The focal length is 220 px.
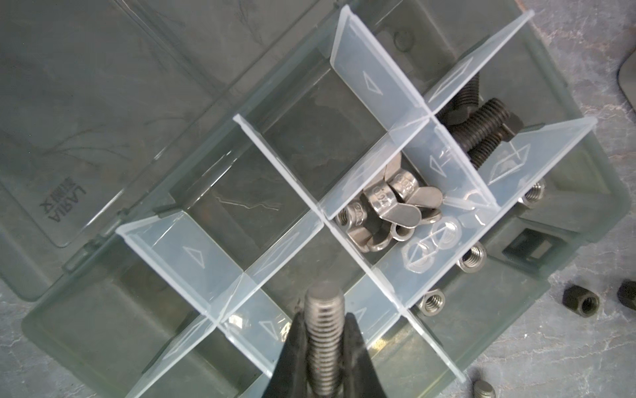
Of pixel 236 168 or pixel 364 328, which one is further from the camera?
pixel 236 168

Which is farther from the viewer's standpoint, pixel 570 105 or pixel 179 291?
pixel 570 105

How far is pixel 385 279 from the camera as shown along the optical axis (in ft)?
0.482

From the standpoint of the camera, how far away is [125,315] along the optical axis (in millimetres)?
163

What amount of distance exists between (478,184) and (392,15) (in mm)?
122

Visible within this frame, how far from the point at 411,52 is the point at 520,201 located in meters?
0.134

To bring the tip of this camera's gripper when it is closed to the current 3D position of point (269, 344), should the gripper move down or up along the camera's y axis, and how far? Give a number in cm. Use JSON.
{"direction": "down", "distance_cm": 3.1}

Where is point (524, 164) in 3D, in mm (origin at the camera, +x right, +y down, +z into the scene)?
(120, -18, 134)

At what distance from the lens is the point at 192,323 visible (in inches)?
6.21

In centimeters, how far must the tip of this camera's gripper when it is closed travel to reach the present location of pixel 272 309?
8.0

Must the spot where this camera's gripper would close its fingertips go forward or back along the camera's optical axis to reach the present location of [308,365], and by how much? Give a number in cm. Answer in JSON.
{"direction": "back", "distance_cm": 2.8}

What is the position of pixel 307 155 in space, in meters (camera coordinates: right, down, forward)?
(-0.013, -0.027, 0.160)

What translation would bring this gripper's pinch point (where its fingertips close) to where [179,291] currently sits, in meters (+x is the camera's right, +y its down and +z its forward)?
(-0.069, -0.008, 0.012)

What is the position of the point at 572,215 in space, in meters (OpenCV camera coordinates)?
(0.174, 0.012, 0.156)

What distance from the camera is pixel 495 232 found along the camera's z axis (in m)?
0.184

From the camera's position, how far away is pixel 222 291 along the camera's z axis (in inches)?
5.05

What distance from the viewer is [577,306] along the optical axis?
0.189m

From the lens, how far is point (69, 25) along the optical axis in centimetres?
13.8

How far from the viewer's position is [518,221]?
0.180m

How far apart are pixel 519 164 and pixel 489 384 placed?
18.4 centimetres

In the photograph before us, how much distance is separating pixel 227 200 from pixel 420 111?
0.133m

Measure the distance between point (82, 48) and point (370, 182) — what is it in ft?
0.657

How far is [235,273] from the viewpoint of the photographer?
6.06 inches

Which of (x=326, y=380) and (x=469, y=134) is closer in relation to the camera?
(x=326, y=380)

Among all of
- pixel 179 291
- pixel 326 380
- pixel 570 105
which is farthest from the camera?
pixel 570 105

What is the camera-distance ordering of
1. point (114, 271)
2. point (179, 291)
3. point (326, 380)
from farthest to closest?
point (114, 271), point (179, 291), point (326, 380)

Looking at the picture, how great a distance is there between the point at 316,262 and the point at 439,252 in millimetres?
85
